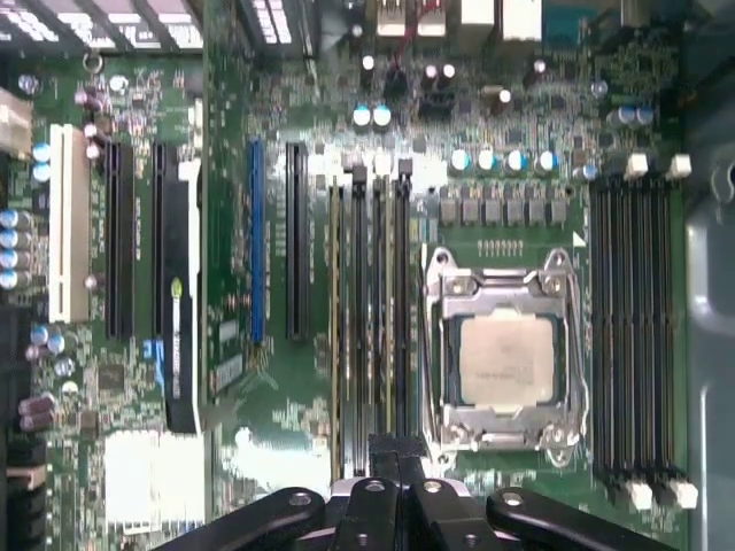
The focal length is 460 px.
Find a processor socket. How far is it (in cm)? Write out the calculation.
Location: (502, 359)
Opposite edges: (502, 447), (504, 269)
Apparent span = sqrt((504 - 502)^2 + (447 - 269)^2) = 178 px
True span ≈ 8.3 cm
Depth = focal length * true span / apparent span = 460 * 8.3 / 178 = 21.4 cm
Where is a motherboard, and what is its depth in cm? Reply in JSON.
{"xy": [288, 436], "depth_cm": 21.2}
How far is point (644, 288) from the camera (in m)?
0.215
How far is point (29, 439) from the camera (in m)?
0.207
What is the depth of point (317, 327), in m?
0.213
